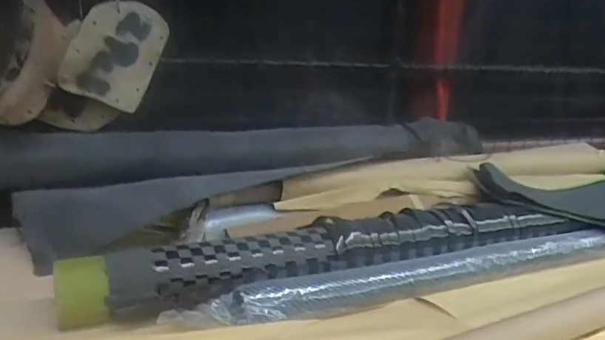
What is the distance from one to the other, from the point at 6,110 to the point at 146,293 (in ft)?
1.451

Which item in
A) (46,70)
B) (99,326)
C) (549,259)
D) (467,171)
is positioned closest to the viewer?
(99,326)

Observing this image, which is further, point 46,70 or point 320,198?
point 320,198

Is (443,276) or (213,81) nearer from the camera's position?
(443,276)

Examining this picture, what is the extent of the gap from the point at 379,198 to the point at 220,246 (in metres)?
0.412

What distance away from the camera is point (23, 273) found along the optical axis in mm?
864

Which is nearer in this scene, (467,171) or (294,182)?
(294,182)

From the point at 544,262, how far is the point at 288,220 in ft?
1.697

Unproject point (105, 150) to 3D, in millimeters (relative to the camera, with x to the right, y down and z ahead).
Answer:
(-384, -39, 1026)

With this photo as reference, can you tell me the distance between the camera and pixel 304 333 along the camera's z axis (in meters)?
0.739

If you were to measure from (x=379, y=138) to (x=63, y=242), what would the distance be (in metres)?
0.671

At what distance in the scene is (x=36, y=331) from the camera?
2.297 feet

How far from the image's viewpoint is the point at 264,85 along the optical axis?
1.180 m

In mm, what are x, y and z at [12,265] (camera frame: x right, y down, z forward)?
(-492, 162, 887)

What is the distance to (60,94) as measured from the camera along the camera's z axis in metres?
0.937

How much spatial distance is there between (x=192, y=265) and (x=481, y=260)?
1.756 ft

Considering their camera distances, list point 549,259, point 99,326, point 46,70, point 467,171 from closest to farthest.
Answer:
point 99,326
point 46,70
point 549,259
point 467,171

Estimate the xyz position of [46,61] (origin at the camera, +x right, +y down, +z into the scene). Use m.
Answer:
(-0.438, -0.186, 0.904)

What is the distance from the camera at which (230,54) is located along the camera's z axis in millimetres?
1118

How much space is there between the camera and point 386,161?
1.193 m

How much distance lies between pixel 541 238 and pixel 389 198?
0.323 metres

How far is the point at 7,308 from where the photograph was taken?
2.465ft

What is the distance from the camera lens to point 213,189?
104.8 centimetres
